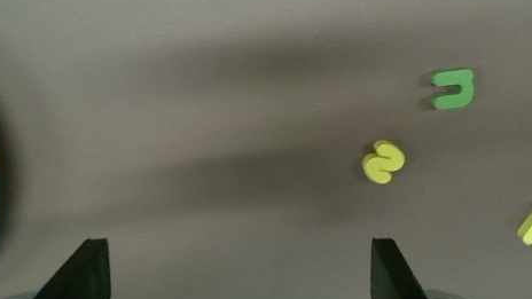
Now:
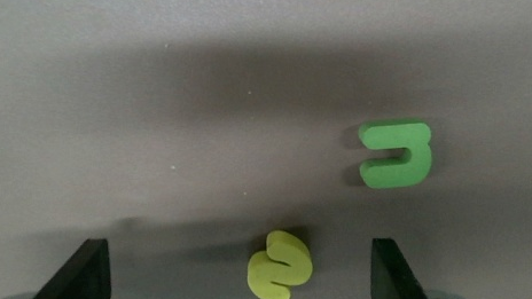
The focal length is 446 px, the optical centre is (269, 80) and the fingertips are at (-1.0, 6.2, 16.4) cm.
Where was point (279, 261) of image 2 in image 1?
[383, 156]
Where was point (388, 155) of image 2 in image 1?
[447, 89]
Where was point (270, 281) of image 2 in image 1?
[377, 169]
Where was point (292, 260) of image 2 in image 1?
[392, 155]
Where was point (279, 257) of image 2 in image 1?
[383, 153]
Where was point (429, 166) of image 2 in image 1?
[472, 95]
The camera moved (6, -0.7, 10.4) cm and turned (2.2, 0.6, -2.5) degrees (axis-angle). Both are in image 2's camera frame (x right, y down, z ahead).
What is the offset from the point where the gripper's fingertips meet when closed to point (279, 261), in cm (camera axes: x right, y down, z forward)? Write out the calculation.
Match in image 1: (383, 156)
Lens distortion: small
Without the rotation = (383, 156) rotated by (-2.2, -0.6, 2.5) degrees = (375, 178)
Shift in x = 375 - 279 = 96 px
Pixels from centre = 375 - 269 = 106 px
Depth = (focal length * move right - pixels from centre * move ahead) / shift = (446 * 6 - 106 * 10.4) / 96 = (2676 - 1102.4) / 96 = 1573.6 / 96 = 16.4 cm
Right of the camera = (x - centre x) * depth / focal length = (279 - 269) * 16.4 / 446 = 0.4 cm
Down from the camera = (y - centre y) * depth / focal length = (261 - 80) * 16.4 / 446 = 6.7 cm
From the fingertips = (right, down, depth) - fingertips = (0.4, 6.7, 16.4) - (-1.0, 6.2, 16.4) = (1.4, 0.5, 0.0) cm
Between the fingers? yes
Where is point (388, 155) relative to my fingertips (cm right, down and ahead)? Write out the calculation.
Match in image 1: (447, 89)
Lens distortion: small
Without the rotation = (447, 89) rotated by (-2.2, -0.6, 2.5) degrees = (441, 114)
Shift in x = 441 - 388 = 53 px
Pixels from centre = 441 - 269 = 172 px
Depth = (focal length * move right - pixels from centre * move ahead) / shift = (446 * 6 - 172 * 10.4) / 53 = (2676 - 1788.8) / 53 = 887.2 / 53 = 16.7 cm
Right of the camera = (x - centre x) * depth / focal length = (388 - 269) * 16.7 / 446 = 4.5 cm
Down from the camera = (y - centre y) * depth / focal length = (155 - 80) * 16.7 / 446 = 2.8 cm
From the fingertips = (right, down, depth) - fingertips = (4.5, 2.8, 16.7) - (-1.0, 6.2, 16.4) = (5.5, -3.4, 0.3) cm
Between the fingers? no
